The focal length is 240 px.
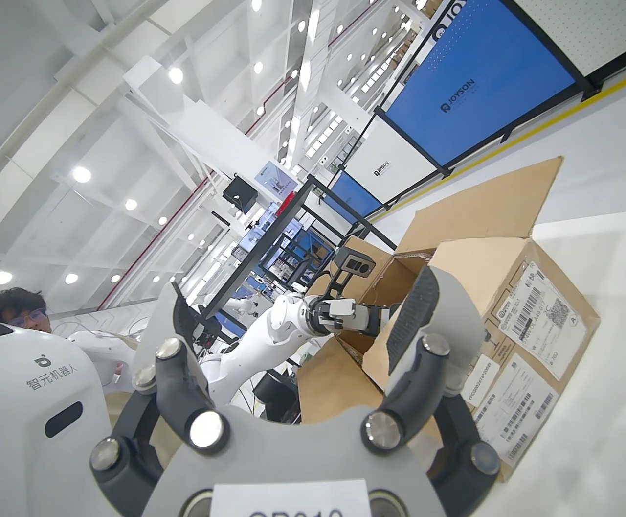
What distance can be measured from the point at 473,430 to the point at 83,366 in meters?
0.499

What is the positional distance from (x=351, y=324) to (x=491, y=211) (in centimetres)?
25.7

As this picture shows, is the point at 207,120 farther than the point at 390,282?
Yes

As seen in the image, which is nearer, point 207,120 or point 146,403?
point 146,403

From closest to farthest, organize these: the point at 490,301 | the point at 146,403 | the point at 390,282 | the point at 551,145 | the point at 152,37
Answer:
1. the point at 146,403
2. the point at 490,301
3. the point at 390,282
4. the point at 551,145
5. the point at 152,37

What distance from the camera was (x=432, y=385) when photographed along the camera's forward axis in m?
0.065

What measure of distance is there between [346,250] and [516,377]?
27.0 centimetres

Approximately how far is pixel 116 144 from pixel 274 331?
485.0 centimetres

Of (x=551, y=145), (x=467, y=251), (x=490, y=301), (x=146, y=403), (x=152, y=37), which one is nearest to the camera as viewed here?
(x=146, y=403)

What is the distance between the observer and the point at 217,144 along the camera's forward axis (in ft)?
11.771

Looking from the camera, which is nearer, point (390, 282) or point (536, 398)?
point (536, 398)

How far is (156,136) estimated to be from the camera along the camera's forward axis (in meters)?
4.088

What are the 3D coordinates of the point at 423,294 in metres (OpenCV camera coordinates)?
(0.044, 0.016, 0.089)

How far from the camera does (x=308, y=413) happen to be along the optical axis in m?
0.371

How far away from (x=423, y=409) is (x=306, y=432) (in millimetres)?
31

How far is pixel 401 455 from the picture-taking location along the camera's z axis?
53mm

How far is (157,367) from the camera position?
0.074 m

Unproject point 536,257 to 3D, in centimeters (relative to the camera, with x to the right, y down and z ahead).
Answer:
(25.4, 0.5, 24.6)

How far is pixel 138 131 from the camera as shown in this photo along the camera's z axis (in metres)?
3.889

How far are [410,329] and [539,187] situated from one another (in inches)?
12.44

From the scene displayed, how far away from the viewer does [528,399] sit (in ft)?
0.806

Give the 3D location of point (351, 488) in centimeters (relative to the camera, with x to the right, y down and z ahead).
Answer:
(0.9, 4.9, 4.6)

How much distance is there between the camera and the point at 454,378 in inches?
2.95
